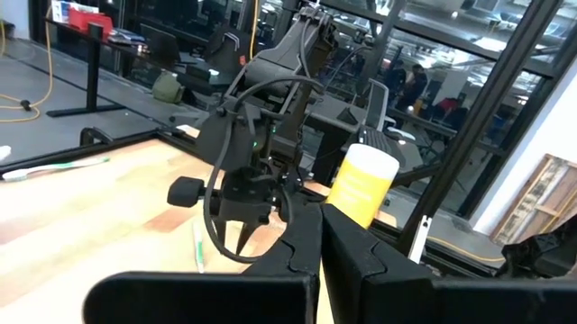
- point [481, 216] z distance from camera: 320 centimeters
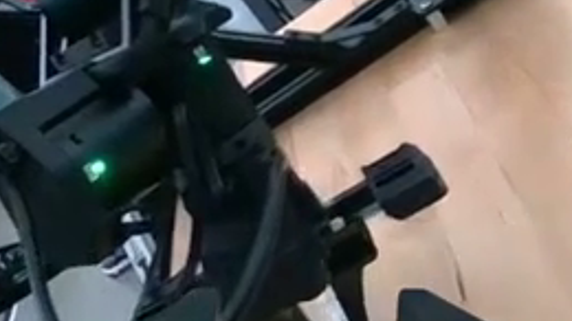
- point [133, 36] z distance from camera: 29 centimeters
